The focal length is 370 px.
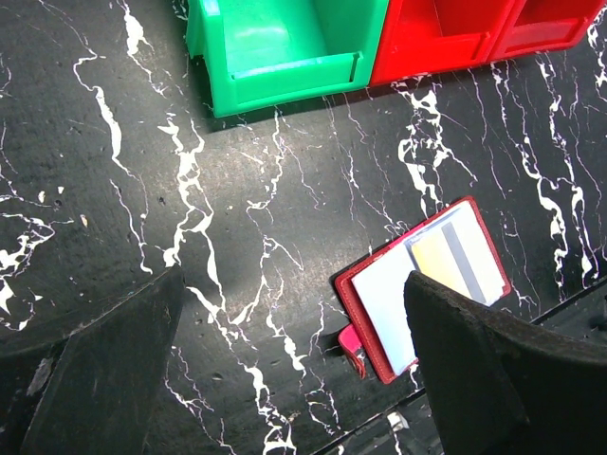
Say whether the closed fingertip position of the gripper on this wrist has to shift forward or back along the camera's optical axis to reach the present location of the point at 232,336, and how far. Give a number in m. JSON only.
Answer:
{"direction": "forward", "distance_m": 0.127}

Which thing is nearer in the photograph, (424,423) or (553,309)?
(424,423)

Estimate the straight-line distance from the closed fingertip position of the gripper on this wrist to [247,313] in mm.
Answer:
142

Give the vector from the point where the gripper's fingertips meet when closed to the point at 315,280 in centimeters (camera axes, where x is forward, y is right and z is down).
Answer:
(14.9, 1.7, 2.1)

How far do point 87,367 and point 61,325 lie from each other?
0.043ft

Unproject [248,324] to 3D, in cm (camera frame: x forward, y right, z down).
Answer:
(28.0, -3.6, 7.1)

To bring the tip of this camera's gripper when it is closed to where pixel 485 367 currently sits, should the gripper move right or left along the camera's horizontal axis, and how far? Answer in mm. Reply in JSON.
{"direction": "right", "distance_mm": 45}

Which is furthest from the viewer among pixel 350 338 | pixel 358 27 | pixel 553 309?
pixel 553 309

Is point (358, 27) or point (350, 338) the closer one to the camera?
point (358, 27)

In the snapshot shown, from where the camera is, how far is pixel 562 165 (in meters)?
0.39

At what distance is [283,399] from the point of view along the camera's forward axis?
288 millimetres

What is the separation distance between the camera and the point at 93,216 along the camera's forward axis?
247 mm

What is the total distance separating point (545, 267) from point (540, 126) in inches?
5.78

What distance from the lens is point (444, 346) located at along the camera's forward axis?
107mm

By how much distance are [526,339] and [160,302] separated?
10.6 centimetres

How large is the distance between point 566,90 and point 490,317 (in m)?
0.42

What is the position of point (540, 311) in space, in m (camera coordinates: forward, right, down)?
(0.378, 0.250, 0.084)

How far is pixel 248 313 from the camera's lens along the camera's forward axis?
28.0 centimetres

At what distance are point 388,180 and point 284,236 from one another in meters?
0.11

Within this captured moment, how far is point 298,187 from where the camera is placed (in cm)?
29.4

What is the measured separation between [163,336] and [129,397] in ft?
0.09

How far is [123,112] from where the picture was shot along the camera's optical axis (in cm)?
25.4

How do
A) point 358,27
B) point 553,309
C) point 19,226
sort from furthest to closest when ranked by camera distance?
point 553,309
point 358,27
point 19,226

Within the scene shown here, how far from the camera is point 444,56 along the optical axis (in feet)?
0.97

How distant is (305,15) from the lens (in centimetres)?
29.7

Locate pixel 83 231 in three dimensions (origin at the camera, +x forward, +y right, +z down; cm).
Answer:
(24.5, -14.1, 0.1)

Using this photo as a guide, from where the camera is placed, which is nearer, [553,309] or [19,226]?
[19,226]
